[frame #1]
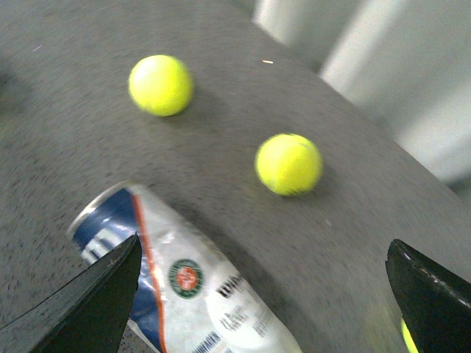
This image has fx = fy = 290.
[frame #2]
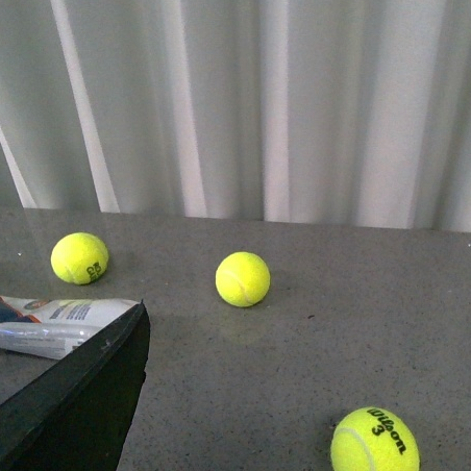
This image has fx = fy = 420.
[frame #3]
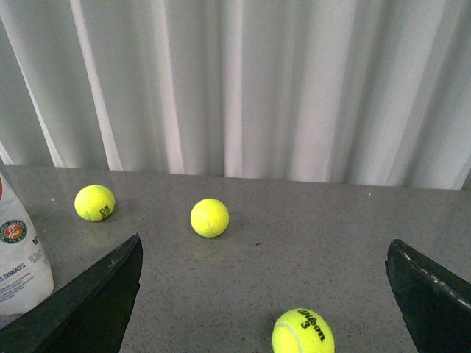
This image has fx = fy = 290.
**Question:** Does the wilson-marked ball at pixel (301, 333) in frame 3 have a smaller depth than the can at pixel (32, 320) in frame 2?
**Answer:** Yes

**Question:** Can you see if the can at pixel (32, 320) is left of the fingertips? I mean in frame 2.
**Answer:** Yes

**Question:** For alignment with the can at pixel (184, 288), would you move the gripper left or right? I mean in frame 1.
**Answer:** left

